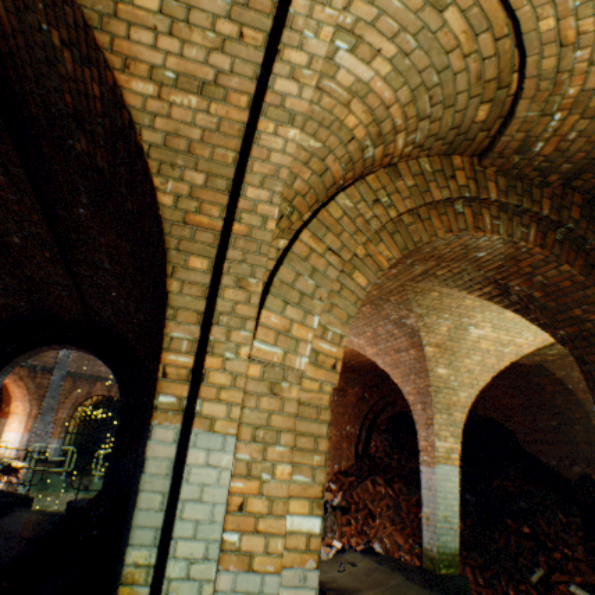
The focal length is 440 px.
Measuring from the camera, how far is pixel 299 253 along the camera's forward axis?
3112mm

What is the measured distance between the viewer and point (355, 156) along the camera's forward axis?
130 inches

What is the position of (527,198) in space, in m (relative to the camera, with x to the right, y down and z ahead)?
(2.08, -0.91, 4.03)

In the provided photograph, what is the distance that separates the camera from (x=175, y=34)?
254 centimetres

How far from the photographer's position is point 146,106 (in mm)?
2717

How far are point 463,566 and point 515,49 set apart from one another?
984 centimetres

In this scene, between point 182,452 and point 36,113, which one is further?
point 36,113

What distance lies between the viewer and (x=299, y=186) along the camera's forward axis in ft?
10.4

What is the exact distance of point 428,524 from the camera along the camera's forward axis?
805 cm

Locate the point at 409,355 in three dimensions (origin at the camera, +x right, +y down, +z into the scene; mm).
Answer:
(2072, 1045, 8424)

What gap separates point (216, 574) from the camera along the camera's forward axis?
8.13 feet

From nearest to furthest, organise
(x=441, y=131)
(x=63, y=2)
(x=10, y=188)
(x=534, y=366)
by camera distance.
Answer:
(x=63, y=2) < (x=441, y=131) < (x=10, y=188) < (x=534, y=366)

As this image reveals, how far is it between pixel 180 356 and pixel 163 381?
18cm

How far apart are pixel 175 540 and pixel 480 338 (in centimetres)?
679

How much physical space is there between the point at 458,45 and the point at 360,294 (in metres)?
1.80

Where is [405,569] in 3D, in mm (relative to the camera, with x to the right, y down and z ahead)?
(2012, 5074, 8773)

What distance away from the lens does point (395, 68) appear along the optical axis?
2.87m

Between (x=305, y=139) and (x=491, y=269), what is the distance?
8.64 feet

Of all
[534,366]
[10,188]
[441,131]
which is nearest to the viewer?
[441,131]

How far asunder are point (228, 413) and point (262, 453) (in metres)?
0.31

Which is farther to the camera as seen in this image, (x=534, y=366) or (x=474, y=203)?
(x=534, y=366)

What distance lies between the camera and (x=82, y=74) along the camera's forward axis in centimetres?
297

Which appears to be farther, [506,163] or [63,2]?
[506,163]
